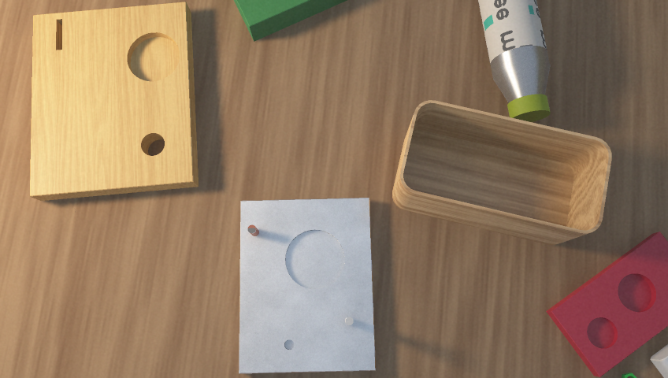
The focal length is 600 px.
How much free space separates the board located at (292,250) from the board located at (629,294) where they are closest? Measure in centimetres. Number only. 13.1
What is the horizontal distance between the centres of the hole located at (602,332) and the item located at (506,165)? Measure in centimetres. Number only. 13.8
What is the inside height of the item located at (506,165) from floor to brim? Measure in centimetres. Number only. 6.2
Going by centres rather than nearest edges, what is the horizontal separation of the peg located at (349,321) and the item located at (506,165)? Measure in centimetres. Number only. 15.1
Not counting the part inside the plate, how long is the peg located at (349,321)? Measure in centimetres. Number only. 3.8
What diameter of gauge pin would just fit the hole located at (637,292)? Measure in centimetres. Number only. 2.8
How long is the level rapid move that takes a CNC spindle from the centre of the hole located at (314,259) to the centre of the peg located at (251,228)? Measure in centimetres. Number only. 5.0
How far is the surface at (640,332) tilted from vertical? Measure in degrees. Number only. 90
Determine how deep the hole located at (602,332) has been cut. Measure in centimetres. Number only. 0.5
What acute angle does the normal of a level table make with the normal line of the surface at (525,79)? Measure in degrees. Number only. 24
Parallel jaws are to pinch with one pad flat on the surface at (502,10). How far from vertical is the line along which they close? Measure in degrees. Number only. 33
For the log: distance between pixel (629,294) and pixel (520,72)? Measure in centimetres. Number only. 18.7
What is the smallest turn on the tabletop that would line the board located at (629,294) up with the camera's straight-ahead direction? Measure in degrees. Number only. 58
